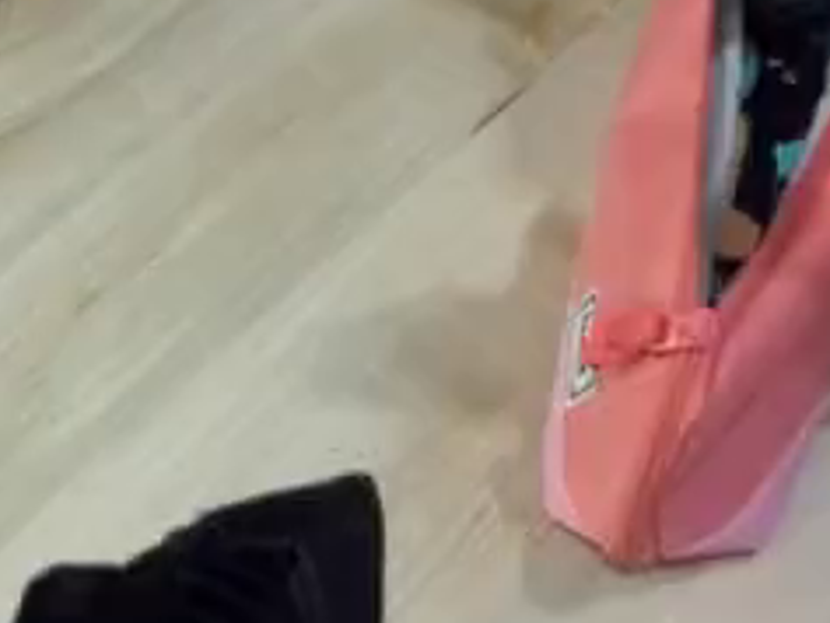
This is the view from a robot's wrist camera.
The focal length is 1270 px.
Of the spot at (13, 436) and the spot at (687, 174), the spot at (13, 436) is lower.
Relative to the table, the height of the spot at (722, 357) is 8.8 centimetres.
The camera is 42.8 centimetres above the table.
